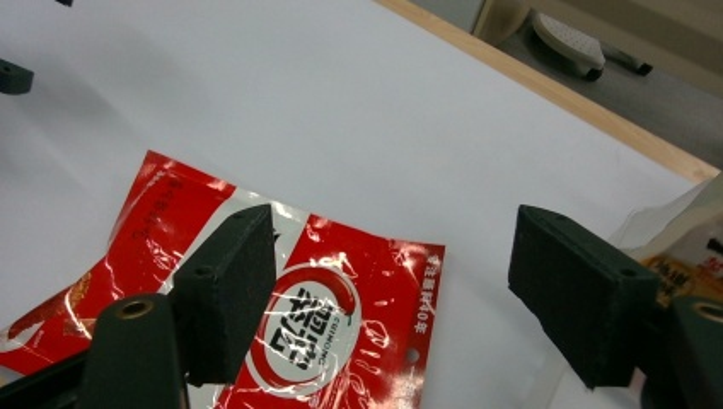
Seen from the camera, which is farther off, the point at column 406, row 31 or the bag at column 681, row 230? The point at column 406, row 31
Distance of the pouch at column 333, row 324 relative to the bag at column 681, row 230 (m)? 0.197 m
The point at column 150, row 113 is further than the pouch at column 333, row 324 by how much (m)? 0.089 m
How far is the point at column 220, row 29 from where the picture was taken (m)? 0.406 m
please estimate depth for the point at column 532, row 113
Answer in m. 0.400 m
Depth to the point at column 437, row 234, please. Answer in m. 0.284 m
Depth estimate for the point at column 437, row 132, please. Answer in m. 0.357 m
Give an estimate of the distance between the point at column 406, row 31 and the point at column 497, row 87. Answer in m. 0.137 m
